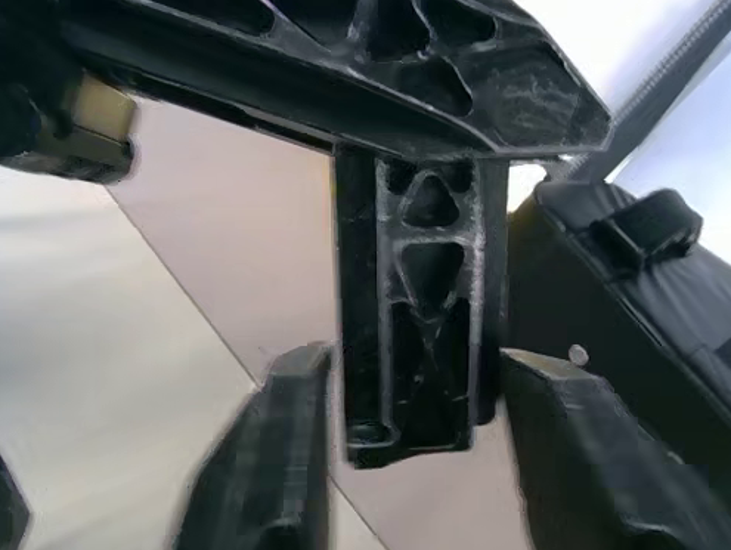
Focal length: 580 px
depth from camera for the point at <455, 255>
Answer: Close to 0.088 meters.
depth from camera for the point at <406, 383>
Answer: Close to 0.094 meters.
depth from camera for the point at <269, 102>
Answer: Close to 0.080 meters.
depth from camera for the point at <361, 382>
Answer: Close to 0.095 meters.
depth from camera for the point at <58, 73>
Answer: Close to 0.086 meters.
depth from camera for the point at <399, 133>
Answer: Close to 0.080 meters.
